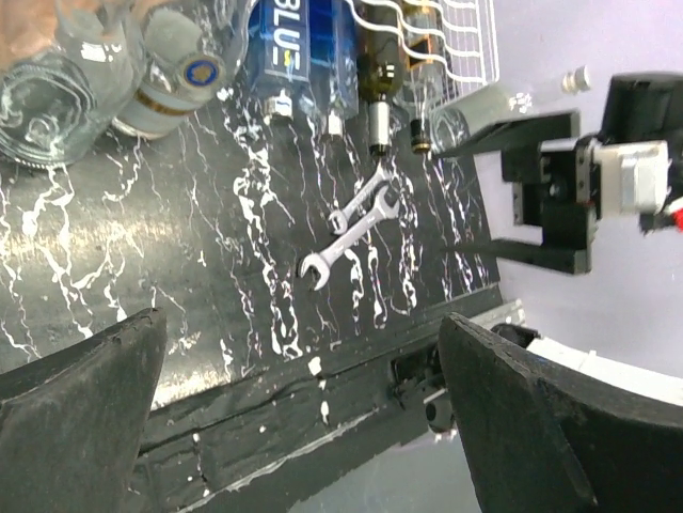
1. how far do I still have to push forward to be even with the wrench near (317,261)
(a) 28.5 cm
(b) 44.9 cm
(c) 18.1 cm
(a) 28.5 cm
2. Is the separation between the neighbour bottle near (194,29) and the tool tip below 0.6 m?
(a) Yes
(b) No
(a) Yes
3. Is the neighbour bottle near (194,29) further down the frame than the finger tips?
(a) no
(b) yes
(a) no
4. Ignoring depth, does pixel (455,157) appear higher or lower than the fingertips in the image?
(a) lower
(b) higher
(b) higher
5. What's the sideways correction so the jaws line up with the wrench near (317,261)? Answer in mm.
right: 15 mm
